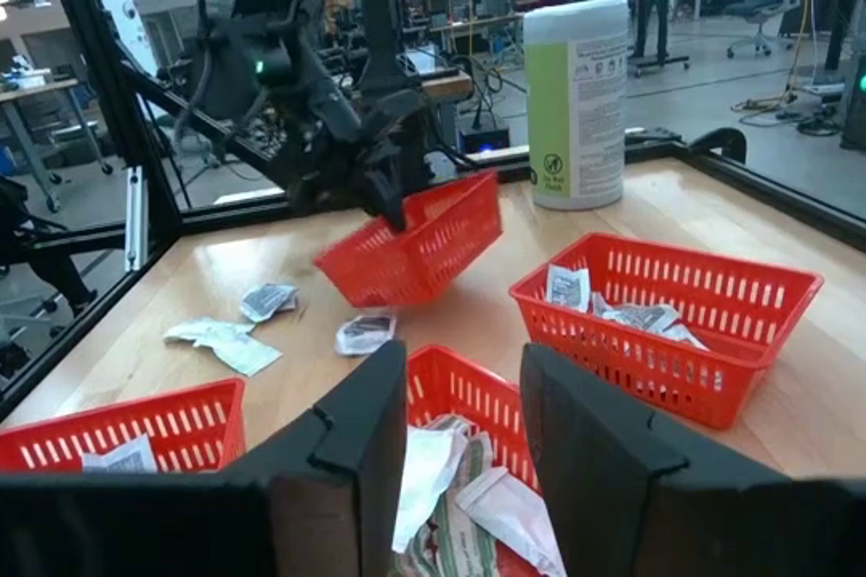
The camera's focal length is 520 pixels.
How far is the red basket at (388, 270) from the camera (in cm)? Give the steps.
Real span ≈ 15.8 cm
Opposite edges: (344, 296), (498, 200)
Span in pixels = √((498 - 344)² + (296 - 200)²) = 181 px
Distance = focal length · real span / span in pixels = 520 · 15.8 / 181 = 45.4 cm
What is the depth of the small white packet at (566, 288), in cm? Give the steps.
Real span ≈ 2.9 cm
Opposite edges: (547, 285), (590, 292)
Span in pixels = √((590 - 547)² + (292 - 285)²) = 44 px
Distance = focal length · real span / span in pixels = 520 · 2.9 / 44 = 34.3 cm
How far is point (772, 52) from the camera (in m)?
3.764
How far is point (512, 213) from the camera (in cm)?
62.8
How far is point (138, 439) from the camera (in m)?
0.294
